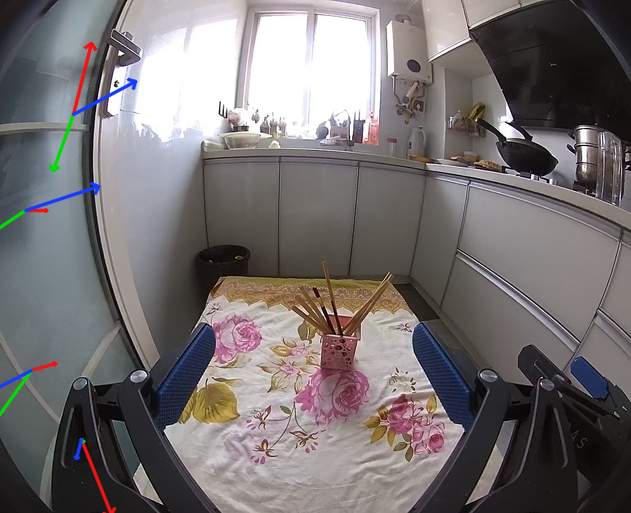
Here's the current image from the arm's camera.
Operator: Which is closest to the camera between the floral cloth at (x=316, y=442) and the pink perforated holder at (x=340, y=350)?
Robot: the floral cloth
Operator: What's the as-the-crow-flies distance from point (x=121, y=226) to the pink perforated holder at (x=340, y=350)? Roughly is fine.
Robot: 504 mm
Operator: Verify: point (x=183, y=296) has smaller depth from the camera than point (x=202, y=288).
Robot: yes
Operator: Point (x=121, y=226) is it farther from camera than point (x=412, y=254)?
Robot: no
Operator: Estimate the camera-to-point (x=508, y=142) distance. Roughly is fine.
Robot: 701 mm
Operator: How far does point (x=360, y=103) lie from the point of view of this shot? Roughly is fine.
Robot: 1628 mm
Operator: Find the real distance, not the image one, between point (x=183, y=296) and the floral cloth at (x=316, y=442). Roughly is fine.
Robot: 837 mm
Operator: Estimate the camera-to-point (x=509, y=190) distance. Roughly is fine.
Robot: 642 mm
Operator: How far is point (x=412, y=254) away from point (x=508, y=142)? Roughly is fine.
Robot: 881 mm
